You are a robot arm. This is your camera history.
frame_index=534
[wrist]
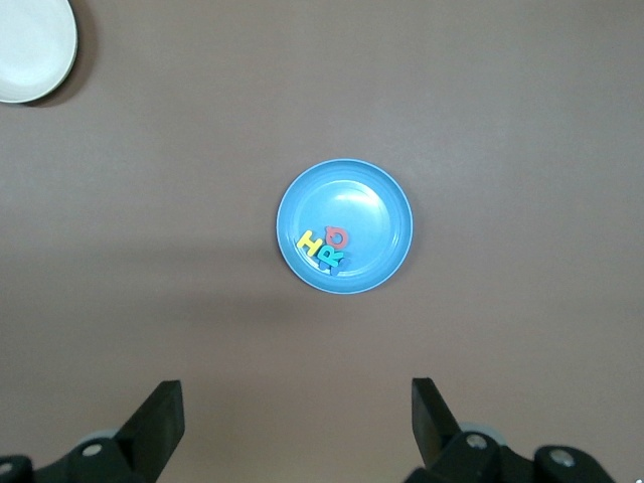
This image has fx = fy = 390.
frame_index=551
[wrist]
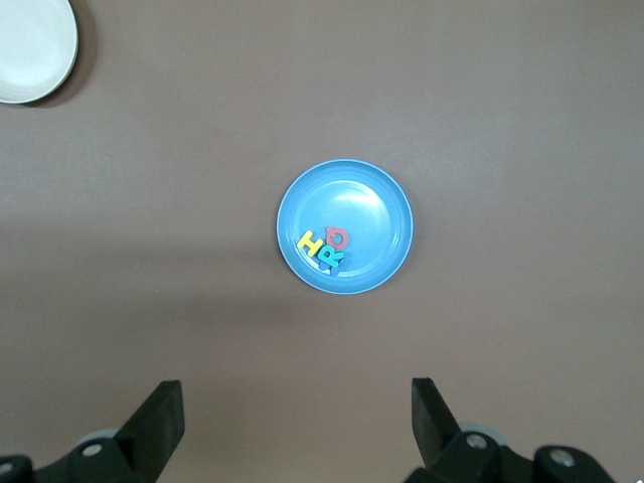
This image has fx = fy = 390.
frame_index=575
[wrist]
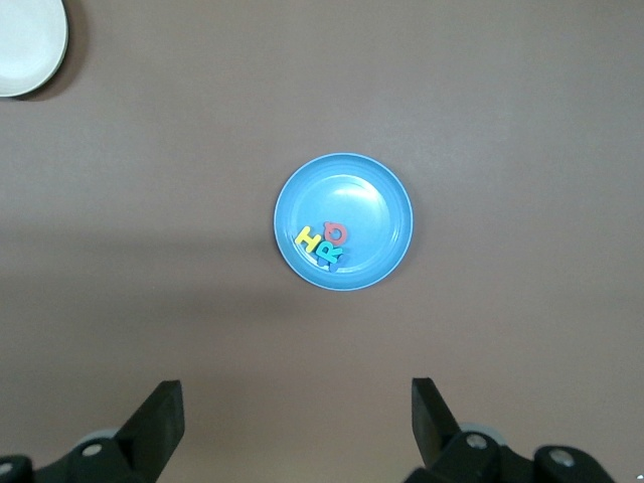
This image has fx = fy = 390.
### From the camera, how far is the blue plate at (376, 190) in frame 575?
approx. 564 mm

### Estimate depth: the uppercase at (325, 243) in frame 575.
approx. 571 mm

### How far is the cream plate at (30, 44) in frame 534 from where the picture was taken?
approx. 570 mm

